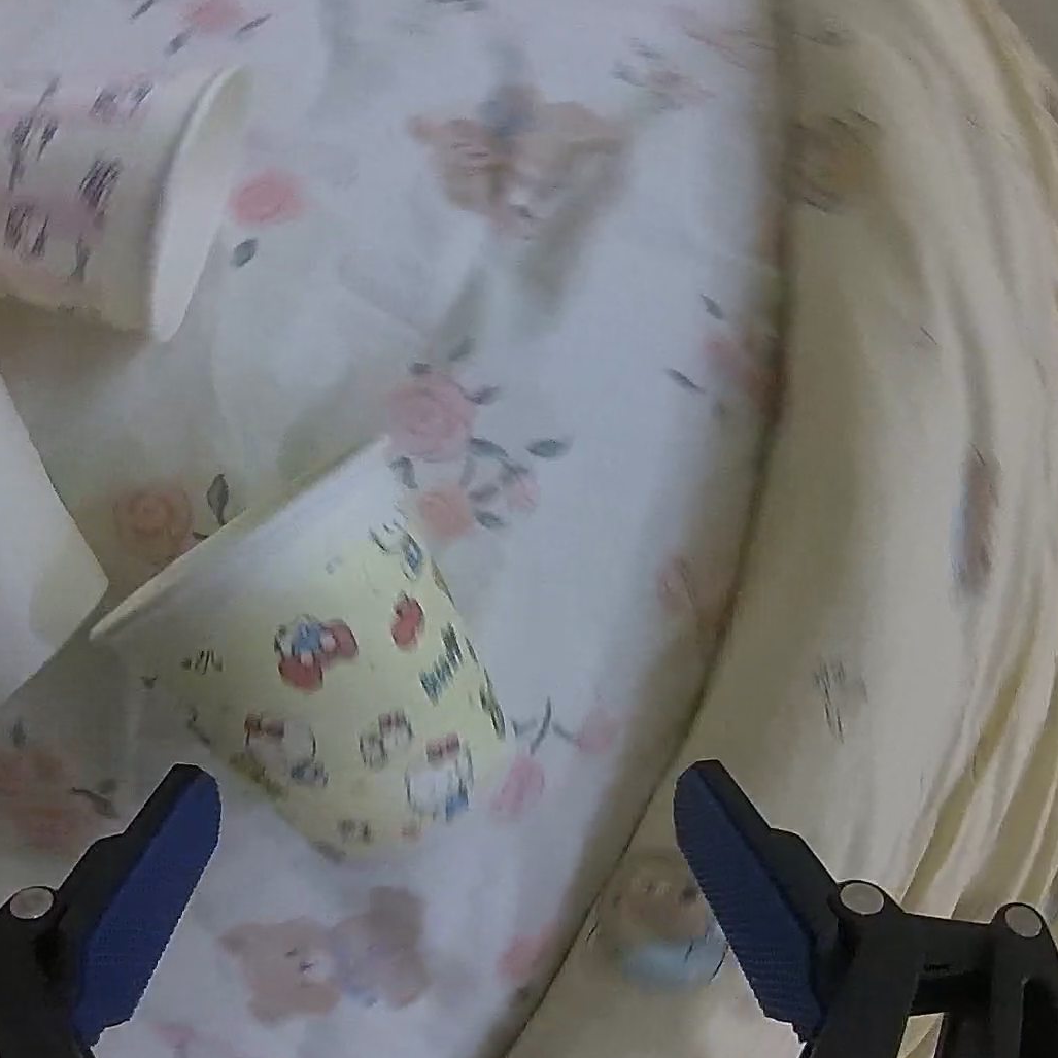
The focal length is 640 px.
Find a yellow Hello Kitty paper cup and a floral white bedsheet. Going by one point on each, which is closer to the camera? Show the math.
Yellow Hello Kitty paper cup: at (310, 636), depth ≈ 9.7 cm
Floral white bedsheet: at (493, 241), depth ≈ 17.1 cm
Compare the depths: 9.7 < 17.1
Closer to the camera: yellow Hello Kitty paper cup
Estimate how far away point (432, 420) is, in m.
0.16
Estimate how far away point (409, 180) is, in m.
0.16
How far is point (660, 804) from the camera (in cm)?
18.3
